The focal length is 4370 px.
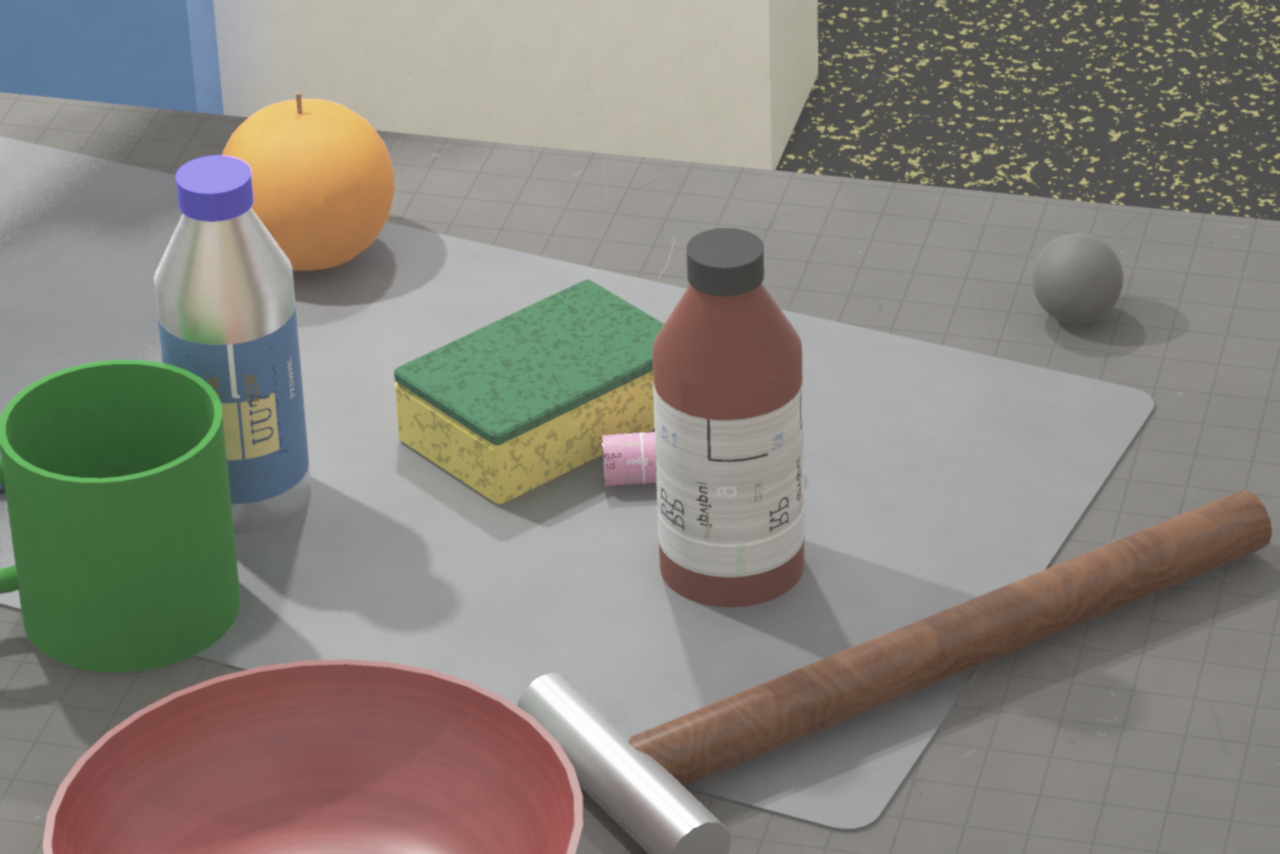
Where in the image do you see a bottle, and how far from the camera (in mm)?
[729, 431], 1702 mm

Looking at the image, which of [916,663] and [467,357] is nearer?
[916,663]

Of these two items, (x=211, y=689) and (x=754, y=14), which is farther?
(x=754, y=14)

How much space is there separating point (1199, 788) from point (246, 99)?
200.4cm

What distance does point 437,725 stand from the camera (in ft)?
5.36

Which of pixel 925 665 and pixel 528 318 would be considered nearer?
pixel 925 665

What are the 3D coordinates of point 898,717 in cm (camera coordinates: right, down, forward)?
(10.0, 11.2, 168.5)

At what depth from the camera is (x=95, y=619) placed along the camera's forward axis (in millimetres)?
1711

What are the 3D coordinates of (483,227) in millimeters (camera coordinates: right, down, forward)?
(-72, -91, 2005)

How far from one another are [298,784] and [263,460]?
0.19 meters

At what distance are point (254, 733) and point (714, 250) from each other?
0.26 meters

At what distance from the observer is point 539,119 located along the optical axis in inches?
136.91

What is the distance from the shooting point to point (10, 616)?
1.76m

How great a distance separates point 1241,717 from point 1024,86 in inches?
76.09

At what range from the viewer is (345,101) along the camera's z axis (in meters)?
3.51

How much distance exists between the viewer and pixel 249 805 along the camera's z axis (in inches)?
64.29

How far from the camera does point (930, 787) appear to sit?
5.415 ft

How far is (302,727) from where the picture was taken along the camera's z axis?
164.4 cm
